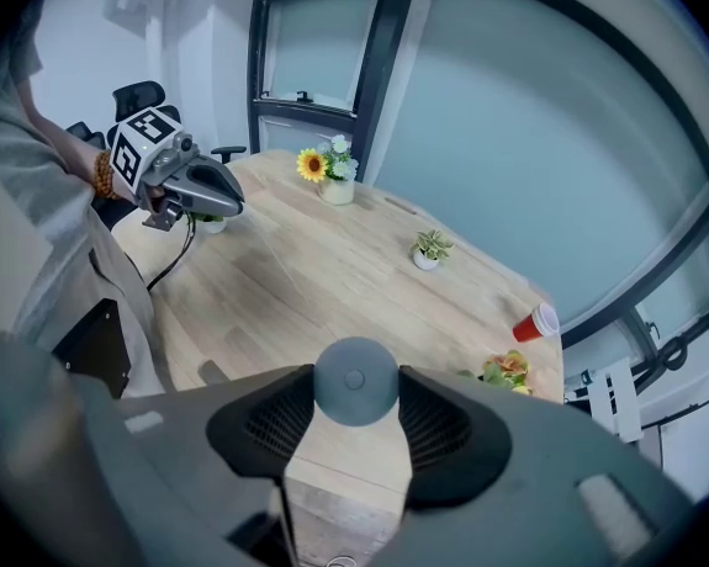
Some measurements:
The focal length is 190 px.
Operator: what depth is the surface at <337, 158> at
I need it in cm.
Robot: 42.6 cm
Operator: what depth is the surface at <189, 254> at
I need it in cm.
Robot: 33.9 cm
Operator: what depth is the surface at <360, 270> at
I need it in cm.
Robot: 40.1 cm
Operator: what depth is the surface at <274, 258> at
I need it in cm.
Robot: 37.8 cm
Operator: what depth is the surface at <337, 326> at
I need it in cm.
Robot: 32.1 cm
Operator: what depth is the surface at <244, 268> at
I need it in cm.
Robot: 35.0 cm
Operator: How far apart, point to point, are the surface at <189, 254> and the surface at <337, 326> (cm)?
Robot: 37.2 cm
